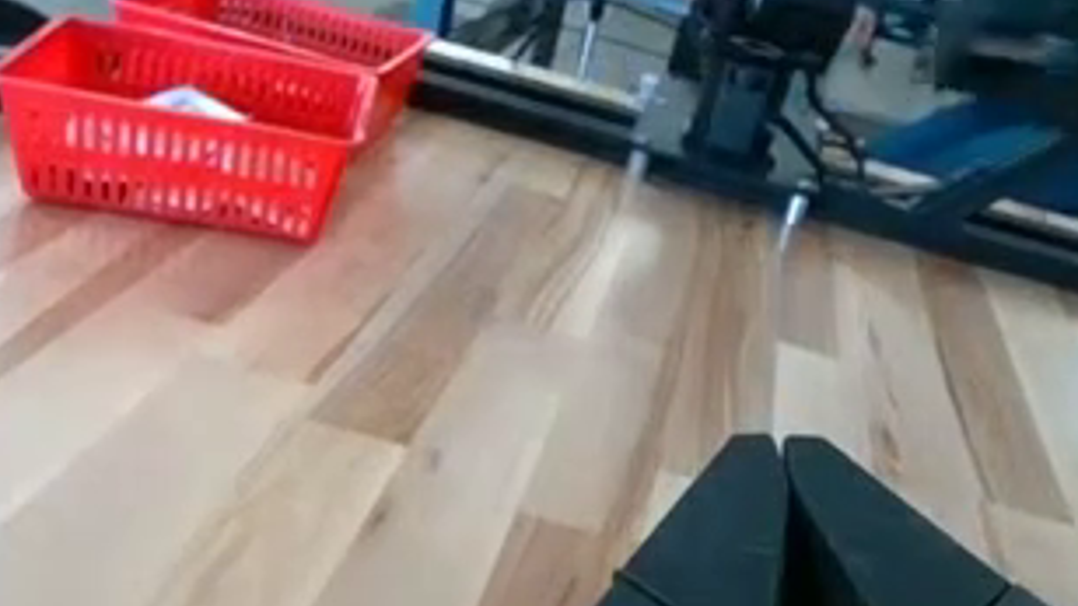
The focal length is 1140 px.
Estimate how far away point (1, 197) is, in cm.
49.2
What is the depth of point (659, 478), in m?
0.429
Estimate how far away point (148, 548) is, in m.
0.327
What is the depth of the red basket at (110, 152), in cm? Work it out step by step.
True size: about 13.9 cm
Edge pixels: (1, 99), (346, 153)
Size in pixels = sqrt((346 - 1)^2 + (153 - 99)^2) = 349 px
Distance from the camera = focal length * true size / size in pixels = 1140 * 13.9 / 349 = 45.4 cm
